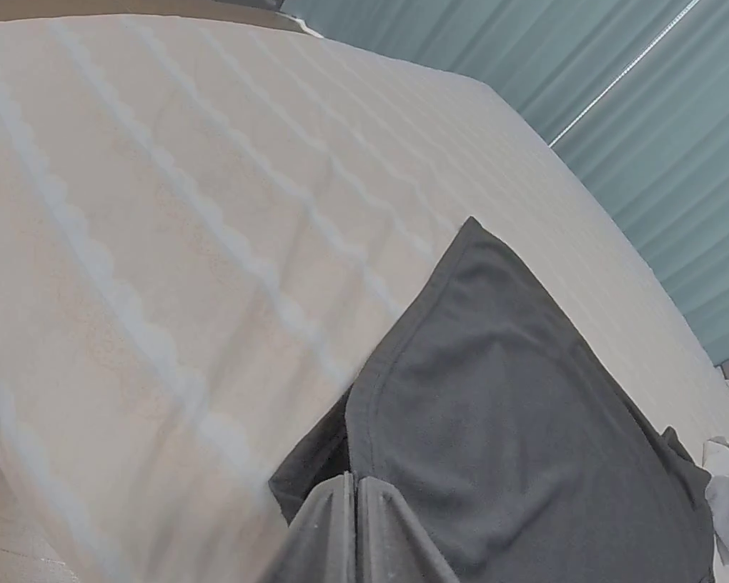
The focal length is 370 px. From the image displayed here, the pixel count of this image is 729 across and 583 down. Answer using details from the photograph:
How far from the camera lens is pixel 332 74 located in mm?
460

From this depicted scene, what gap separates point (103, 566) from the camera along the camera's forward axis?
111 millimetres

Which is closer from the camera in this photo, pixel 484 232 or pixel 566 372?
pixel 566 372

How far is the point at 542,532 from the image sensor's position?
0.217m

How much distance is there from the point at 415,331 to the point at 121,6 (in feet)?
5.305

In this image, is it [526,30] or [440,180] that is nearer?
[440,180]

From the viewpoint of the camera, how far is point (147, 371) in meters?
0.153

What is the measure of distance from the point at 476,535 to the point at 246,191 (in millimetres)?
268

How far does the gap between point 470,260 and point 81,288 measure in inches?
12.10

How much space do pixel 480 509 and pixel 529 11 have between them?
1774 mm

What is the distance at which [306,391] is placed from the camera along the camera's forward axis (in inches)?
7.62

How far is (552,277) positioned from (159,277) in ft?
1.503

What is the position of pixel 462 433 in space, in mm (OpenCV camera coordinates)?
(64, 92, 227)

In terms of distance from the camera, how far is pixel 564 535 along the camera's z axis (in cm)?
22.6

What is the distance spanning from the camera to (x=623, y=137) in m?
1.258

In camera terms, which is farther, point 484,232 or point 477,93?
point 477,93

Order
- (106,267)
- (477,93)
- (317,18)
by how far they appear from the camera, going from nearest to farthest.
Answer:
(106,267) → (477,93) → (317,18)

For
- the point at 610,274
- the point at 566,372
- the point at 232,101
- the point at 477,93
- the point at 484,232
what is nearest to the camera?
the point at 232,101

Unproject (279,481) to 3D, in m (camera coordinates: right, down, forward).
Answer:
(-0.040, 0.089, 0.159)

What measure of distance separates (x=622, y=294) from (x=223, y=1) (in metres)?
2.153

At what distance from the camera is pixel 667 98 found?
1.097 meters

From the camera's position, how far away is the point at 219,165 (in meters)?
0.248

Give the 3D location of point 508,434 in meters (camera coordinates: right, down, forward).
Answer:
(0.105, 0.104, 0.249)
